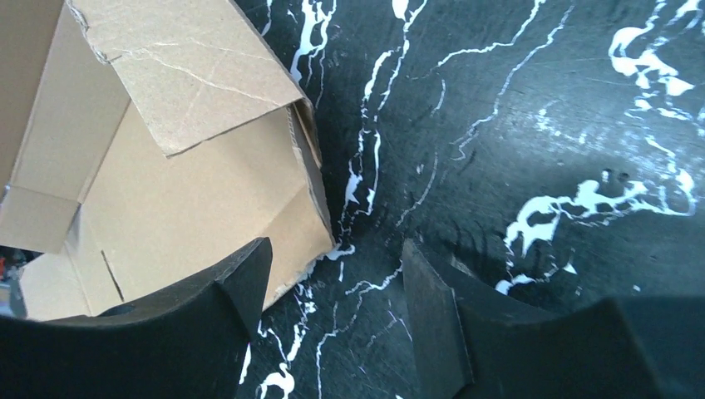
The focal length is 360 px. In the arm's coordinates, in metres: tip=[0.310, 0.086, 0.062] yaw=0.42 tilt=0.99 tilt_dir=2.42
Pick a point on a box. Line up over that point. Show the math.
Box: at (206, 182)
Going straight down, the gripper lands at: (385, 235)
Offset right in the image ~ -0.145 m
Offset up in the image ~ 0.032 m
Image right, in the arm's axes = (cos(yaw), sin(yaw)) = (cos(0.42), sin(0.42)) = (0.913, 0.408)
Image up, in the arm's axes = (-sin(yaw), cos(yaw)) = (-0.408, 0.913)
Move = offset right * image right + offset up * image up = -0.145 * (0.913, 0.408) + 0.032 * (-0.408, 0.913) = (-0.145, -0.030) m
Target = tip + move = (0.310, 0.086) + (-0.145, -0.030) = (0.165, 0.056) m
Distance to move = sqrt((-0.145)**2 + (-0.030)**2) = 0.148 m
Already lined up (within 0.02 m)? 0.148 >= 0.02, so no
